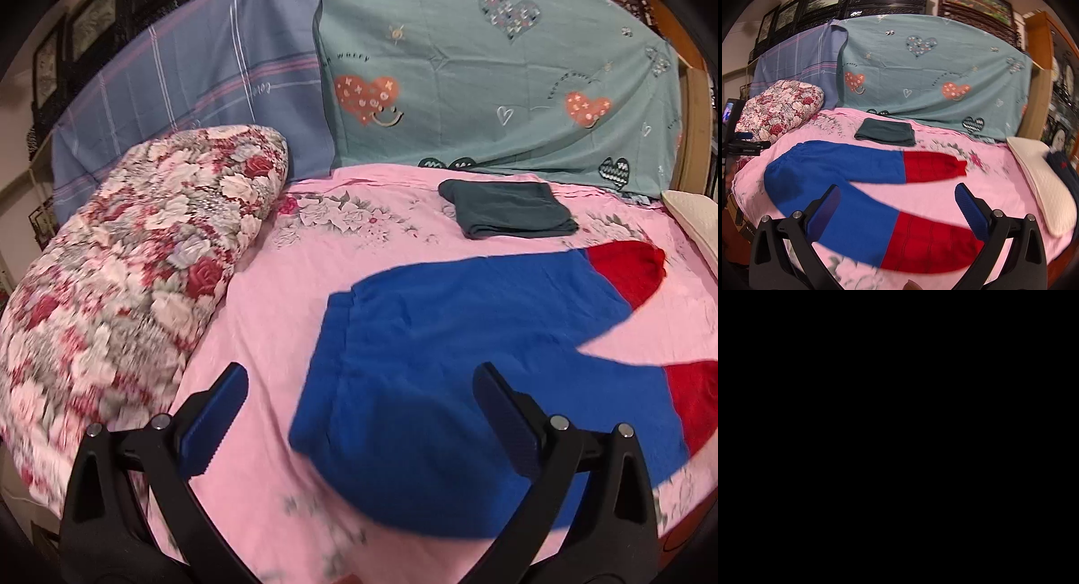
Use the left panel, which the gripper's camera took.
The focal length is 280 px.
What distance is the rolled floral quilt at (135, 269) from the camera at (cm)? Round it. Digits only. 28
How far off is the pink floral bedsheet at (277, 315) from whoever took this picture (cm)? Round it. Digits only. 35
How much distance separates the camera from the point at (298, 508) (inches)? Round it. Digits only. 7
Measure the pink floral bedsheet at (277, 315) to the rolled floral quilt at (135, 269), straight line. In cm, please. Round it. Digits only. 21
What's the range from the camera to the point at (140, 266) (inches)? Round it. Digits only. 11
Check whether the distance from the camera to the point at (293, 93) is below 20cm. No.
